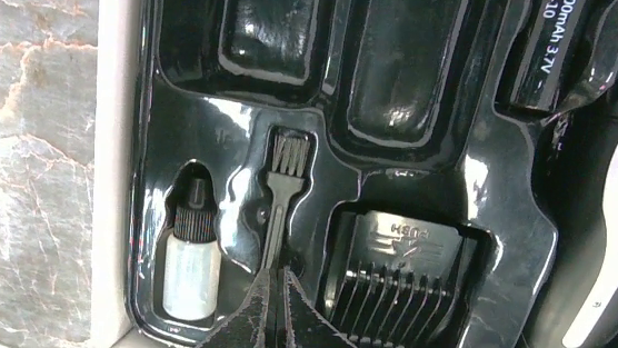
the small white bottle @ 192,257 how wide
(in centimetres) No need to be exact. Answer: 2
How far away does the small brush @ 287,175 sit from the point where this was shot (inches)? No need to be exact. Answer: 6
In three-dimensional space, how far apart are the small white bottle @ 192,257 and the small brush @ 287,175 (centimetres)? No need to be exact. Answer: 5
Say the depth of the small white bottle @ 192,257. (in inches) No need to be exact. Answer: 6
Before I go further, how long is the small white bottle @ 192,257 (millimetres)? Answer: 55
